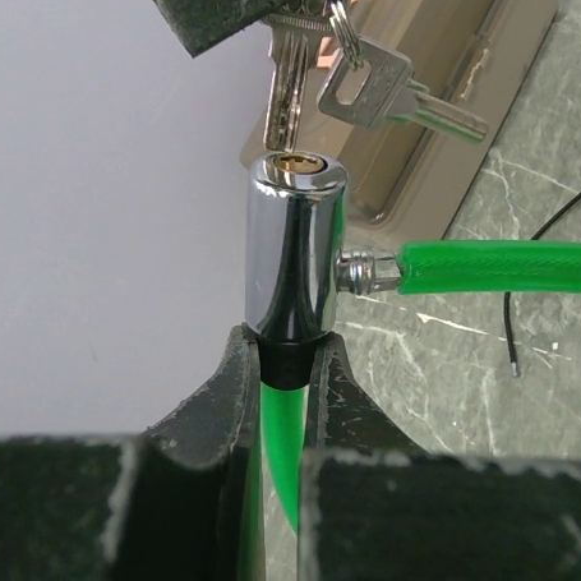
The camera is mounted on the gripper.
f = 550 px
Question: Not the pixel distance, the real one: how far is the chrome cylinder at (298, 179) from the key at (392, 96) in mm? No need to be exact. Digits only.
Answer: 31

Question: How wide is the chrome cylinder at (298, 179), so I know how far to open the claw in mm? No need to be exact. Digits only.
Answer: 20

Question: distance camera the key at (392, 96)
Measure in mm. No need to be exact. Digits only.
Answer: 124

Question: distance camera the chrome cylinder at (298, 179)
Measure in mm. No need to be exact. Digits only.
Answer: 114

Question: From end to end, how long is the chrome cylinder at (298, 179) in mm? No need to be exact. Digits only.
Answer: 42

